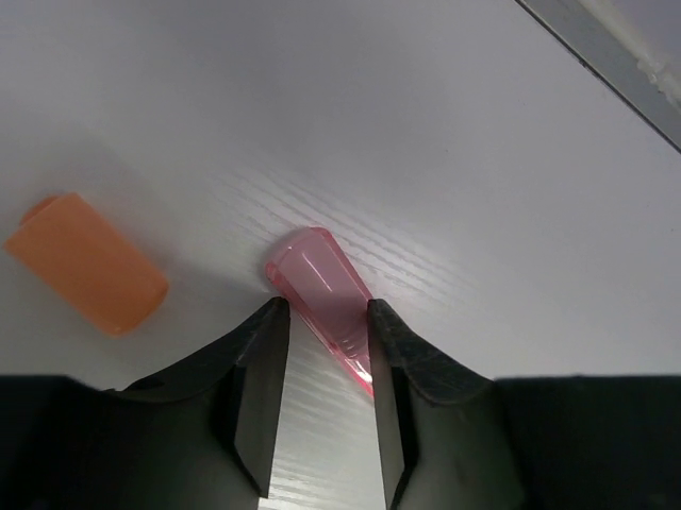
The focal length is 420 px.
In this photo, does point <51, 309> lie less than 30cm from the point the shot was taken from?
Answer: yes
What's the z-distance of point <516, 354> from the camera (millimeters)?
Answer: 187mm
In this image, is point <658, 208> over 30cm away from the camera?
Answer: no
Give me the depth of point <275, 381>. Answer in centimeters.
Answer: 11.7cm
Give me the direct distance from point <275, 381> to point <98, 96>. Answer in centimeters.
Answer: 10.0cm
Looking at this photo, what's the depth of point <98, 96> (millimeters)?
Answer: 124mm
